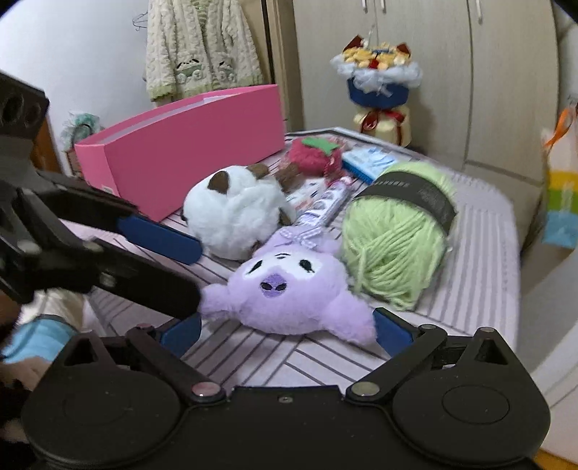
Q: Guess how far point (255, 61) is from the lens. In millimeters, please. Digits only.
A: 1052
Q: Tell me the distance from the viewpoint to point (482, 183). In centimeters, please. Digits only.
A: 31.6
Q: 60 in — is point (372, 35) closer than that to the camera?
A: yes
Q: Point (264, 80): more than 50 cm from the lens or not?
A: yes
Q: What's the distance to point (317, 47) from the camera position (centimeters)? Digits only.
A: 86.3
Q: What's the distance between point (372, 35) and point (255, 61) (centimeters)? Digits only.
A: 58.2
